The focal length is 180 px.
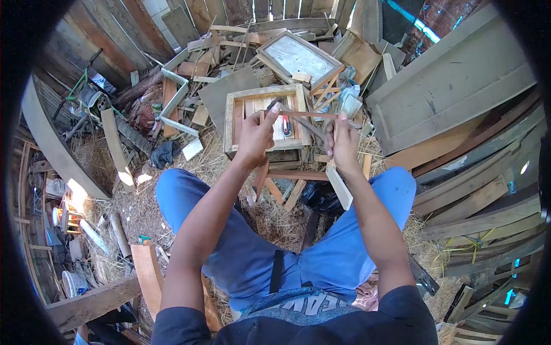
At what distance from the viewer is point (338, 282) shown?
1.292 ft

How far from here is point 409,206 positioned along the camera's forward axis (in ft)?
1.223

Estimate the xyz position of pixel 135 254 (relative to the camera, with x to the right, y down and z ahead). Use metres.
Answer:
(-0.480, 0.253, 0.387)

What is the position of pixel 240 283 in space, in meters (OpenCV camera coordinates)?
(-0.107, 0.270, 0.385)

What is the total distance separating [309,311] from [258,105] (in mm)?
667

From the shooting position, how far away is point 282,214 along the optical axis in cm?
76.6

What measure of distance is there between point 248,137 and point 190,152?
2.301 feet

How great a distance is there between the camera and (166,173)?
367 mm

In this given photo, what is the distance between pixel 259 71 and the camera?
93.1cm

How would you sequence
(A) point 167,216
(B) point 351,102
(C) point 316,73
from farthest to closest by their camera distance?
(B) point 351,102, (C) point 316,73, (A) point 167,216

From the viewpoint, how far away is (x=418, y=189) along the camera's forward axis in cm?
69.1

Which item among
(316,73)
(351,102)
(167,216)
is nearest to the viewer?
(167,216)

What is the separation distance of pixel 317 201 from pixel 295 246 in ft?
0.762

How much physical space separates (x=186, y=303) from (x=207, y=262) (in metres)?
0.163

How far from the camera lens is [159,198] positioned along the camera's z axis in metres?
0.351

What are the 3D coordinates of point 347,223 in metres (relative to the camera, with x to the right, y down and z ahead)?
(0.178, 0.125, 0.450)

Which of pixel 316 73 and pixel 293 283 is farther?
pixel 316 73

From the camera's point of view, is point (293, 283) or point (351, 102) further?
point (351, 102)

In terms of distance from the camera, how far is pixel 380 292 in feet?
0.843

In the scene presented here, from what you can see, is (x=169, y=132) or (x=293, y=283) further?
(x=169, y=132)

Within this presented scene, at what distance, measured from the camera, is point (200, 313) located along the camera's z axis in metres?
0.201

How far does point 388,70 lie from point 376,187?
70.4cm

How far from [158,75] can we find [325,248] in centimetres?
152.7
